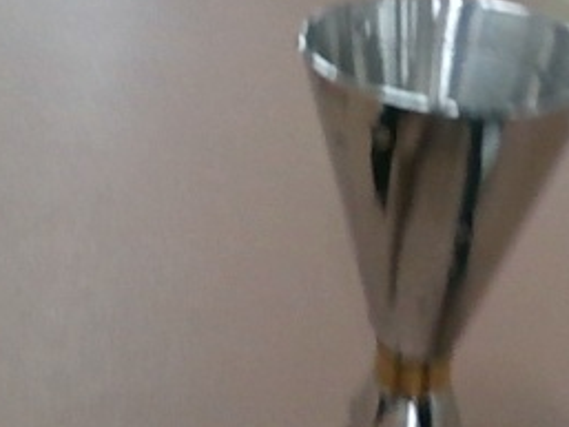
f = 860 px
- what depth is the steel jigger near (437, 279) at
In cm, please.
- 13.9 centimetres.
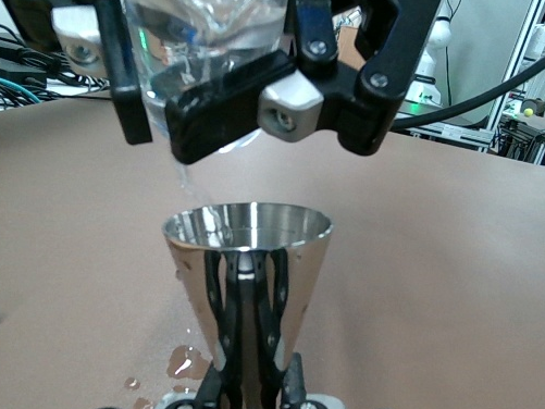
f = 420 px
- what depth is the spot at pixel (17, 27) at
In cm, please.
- 16.7 centimetres.
